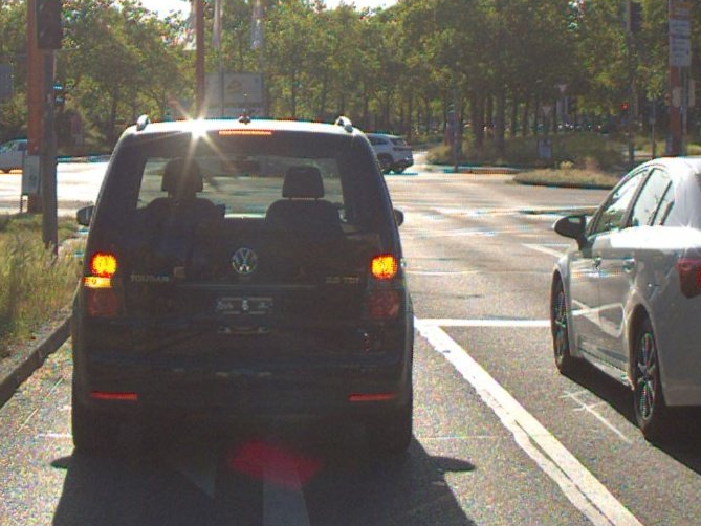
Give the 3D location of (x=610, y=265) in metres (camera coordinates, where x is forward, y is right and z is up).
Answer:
(10.29, 1.56, -0.01)

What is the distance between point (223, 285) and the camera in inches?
315

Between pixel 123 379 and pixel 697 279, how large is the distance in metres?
2.94

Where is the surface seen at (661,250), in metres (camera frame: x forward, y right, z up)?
(9.13, 1.65, 0.06)

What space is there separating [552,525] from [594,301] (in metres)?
3.80

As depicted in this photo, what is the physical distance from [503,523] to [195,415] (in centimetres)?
176

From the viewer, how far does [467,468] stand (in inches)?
322

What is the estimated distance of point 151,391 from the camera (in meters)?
7.99

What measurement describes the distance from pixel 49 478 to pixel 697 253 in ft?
11.1

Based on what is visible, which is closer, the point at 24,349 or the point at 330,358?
the point at 330,358

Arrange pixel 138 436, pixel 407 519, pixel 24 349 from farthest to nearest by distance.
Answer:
1. pixel 24 349
2. pixel 138 436
3. pixel 407 519

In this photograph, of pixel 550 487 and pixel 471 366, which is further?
pixel 471 366

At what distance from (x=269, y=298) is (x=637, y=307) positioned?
2.50m

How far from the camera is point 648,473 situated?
26.7 ft

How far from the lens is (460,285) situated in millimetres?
18924

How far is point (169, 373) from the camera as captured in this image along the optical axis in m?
7.90

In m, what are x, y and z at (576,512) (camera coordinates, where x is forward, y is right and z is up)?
(7.18, 0.93, -0.99)

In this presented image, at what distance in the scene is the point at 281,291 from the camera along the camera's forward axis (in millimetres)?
8044

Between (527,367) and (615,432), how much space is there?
2659mm

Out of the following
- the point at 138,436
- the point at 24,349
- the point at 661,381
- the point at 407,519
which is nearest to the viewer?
the point at 407,519

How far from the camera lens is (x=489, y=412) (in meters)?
9.98

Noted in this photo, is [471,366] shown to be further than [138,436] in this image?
Yes

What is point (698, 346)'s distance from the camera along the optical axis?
8.57 meters
